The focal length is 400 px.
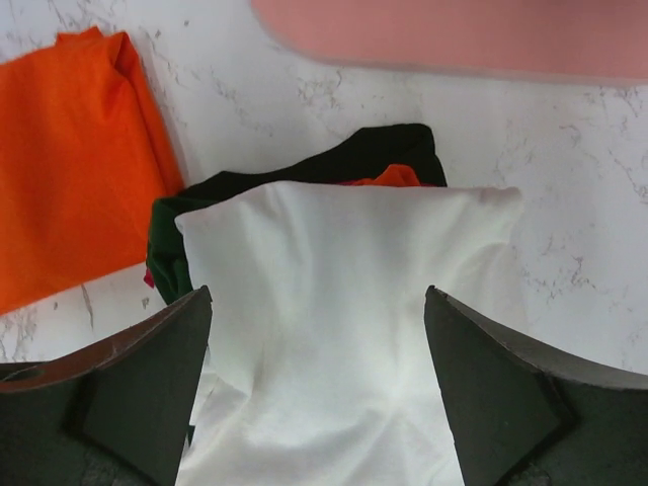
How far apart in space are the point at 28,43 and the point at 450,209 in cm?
39.4

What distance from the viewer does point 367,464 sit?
0.241 m

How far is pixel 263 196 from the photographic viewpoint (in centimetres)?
24.5

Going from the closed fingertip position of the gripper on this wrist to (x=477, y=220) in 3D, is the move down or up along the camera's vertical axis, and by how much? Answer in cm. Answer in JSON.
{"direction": "up", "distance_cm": 3.3}

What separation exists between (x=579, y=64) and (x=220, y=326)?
328 millimetres

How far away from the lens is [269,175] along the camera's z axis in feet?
1.109

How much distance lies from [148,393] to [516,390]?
8.3cm

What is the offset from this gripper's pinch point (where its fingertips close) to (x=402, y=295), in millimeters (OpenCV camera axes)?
(47, 8, 74)

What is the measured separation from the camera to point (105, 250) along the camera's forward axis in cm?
31.5

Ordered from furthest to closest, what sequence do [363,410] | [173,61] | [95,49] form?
[173,61]
[95,49]
[363,410]

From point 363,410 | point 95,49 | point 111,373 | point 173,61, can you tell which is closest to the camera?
point 111,373

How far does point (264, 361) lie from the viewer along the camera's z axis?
0.254 m

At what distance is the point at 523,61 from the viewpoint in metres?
0.304

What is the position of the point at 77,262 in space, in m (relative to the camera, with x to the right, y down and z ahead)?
(-0.196, 0.015, 0.315)

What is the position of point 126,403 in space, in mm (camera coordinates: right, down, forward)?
(-42, 34, 84)

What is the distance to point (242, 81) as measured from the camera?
13.39 inches

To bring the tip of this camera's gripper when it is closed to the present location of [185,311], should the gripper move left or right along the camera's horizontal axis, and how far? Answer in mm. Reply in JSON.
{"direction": "left", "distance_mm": 40}

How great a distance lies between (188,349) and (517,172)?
30.4 centimetres

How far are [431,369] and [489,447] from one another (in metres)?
0.139

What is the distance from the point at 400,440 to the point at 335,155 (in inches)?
8.63

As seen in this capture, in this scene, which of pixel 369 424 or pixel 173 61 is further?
pixel 173 61

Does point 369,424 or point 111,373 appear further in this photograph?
point 369,424

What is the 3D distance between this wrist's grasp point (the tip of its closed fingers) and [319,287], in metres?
0.090

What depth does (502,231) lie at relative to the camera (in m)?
0.203

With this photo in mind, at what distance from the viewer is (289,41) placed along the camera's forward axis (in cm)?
33.7

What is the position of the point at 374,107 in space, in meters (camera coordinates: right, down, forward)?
(0.044, -0.115, 0.334)
